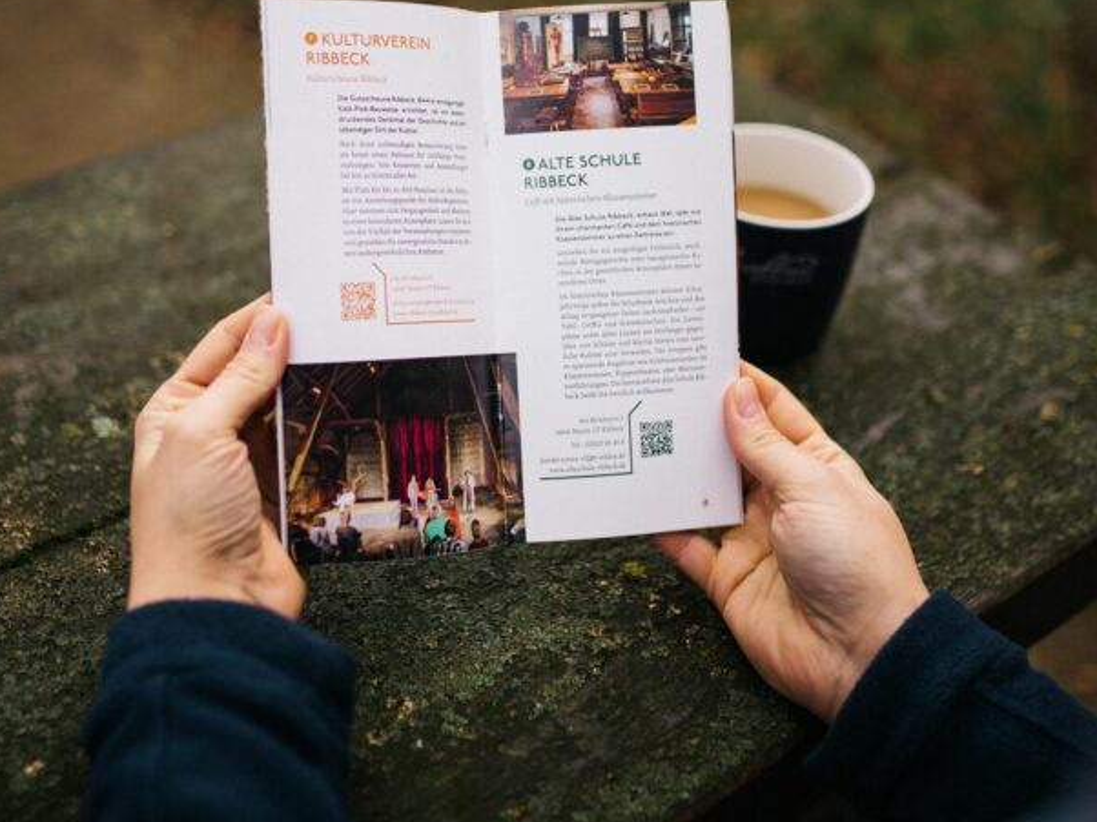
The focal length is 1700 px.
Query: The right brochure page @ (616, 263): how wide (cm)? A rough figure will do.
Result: 9 cm.
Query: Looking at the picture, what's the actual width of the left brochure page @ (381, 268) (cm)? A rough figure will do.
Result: 9 cm.
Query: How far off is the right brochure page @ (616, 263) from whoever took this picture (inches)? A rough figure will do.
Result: 27 in.
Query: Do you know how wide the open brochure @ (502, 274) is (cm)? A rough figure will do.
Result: 21 cm.
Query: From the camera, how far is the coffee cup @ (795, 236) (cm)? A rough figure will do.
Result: 72 cm.
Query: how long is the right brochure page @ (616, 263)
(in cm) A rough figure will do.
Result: 21 cm.
